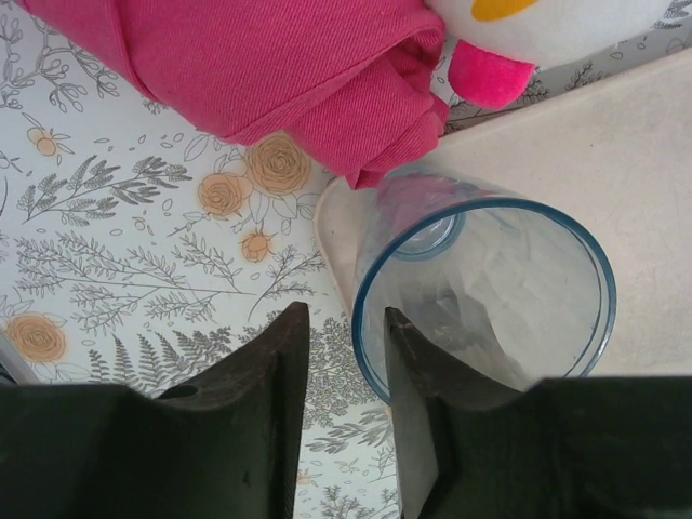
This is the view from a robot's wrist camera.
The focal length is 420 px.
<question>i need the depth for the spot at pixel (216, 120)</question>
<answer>about 18.2 cm</answer>
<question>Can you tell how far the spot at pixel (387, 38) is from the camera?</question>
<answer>about 17.2 cm</answer>
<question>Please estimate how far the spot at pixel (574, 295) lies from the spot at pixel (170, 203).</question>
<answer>about 22.7 cm</answer>
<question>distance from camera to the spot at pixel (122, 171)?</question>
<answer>about 25.4 cm</answer>
